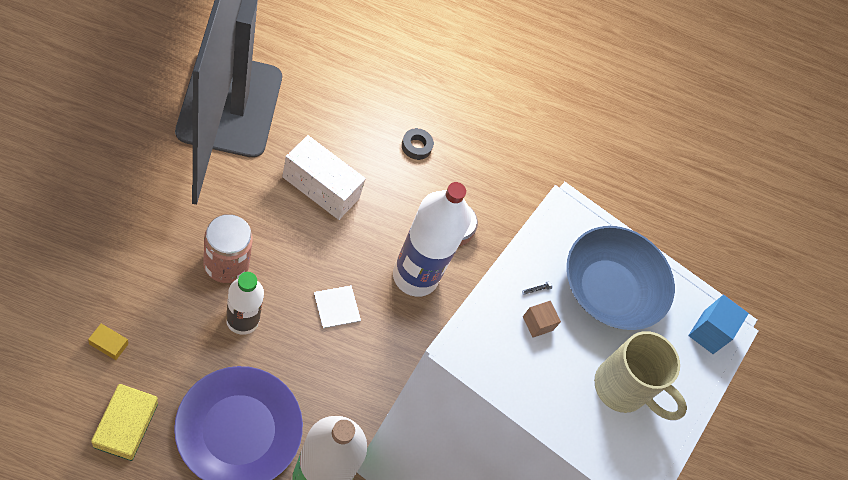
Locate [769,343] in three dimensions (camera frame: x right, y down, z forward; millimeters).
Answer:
(675, 202, 1855)

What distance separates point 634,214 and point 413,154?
0.47 m

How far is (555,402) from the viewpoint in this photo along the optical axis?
110.4 cm

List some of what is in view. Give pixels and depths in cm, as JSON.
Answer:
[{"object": "monitor", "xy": [212, 88], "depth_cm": 147.2}, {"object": "jar", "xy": [227, 248], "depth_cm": 157.1}]

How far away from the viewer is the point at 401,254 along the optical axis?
1.68 m

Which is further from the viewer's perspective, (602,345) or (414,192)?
(414,192)

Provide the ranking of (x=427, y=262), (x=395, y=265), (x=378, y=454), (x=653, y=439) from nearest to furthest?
(x=653, y=439) → (x=378, y=454) → (x=427, y=262) → (x=395, y=265)

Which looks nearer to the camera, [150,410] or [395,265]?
[150,410]

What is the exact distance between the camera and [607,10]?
85.80 inches

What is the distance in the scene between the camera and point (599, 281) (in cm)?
118.9

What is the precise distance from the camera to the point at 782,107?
2157mm

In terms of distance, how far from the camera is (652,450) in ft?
3.62

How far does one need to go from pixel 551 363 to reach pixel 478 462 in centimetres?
19.2

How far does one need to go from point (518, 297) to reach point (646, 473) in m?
0.25

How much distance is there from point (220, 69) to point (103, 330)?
468mm

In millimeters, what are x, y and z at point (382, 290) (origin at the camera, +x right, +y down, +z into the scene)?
(-75, 92, 1728)

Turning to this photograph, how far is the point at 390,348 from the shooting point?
5.509ft

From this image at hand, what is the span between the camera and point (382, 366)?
1.66m
